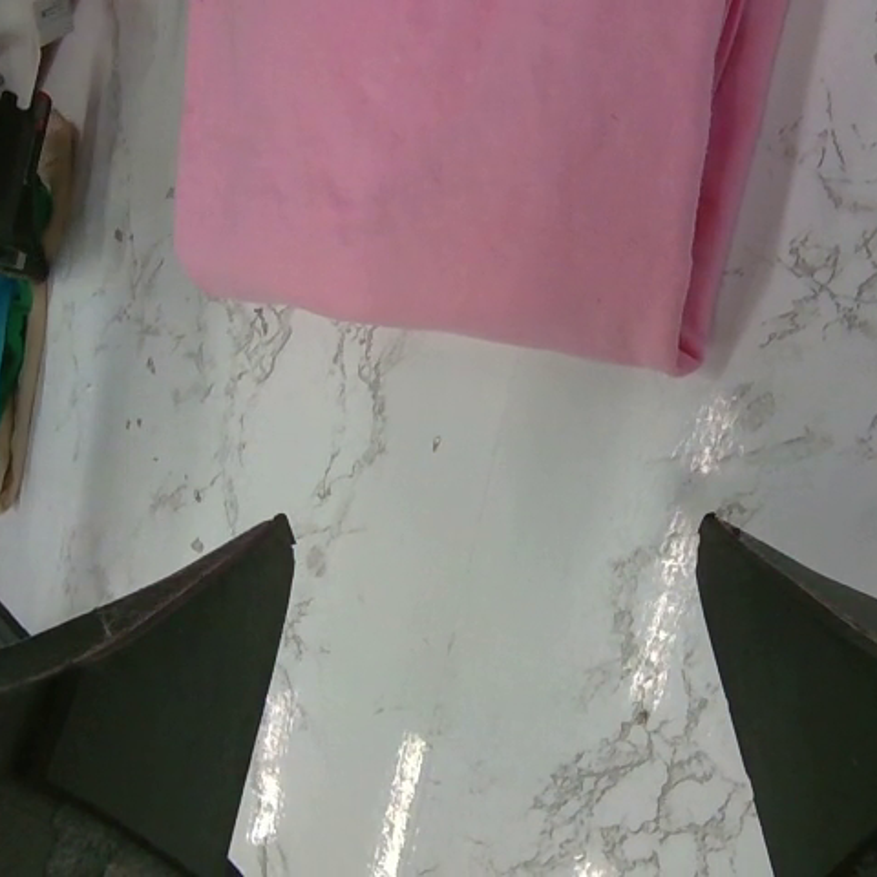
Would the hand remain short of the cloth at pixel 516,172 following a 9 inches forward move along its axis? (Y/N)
N

